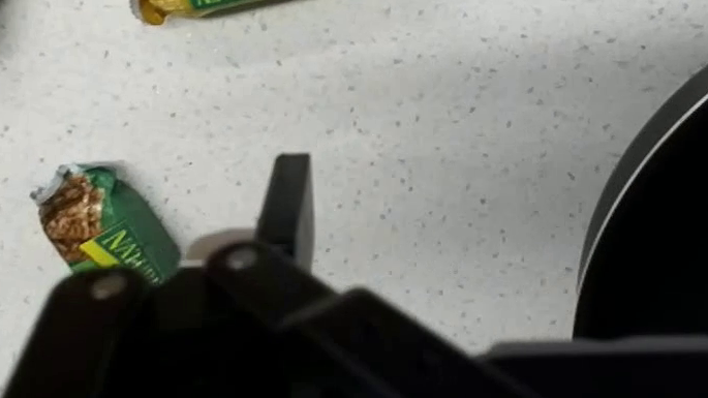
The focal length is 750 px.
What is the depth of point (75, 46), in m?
0.34
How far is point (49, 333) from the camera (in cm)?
9.6
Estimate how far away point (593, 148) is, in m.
0.32
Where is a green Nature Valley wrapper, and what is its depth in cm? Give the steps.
Pixel: (102, 225)
Edges: (64, 259), (144, 199)
Apparent size = √((144 - 64)² + (259 - 199)²) = 100 px
True size ≈ 4.3 cm
Distance from the camera = focal length · true size / apparent size = 750 · 4.3 / 100 = 32.2 cm
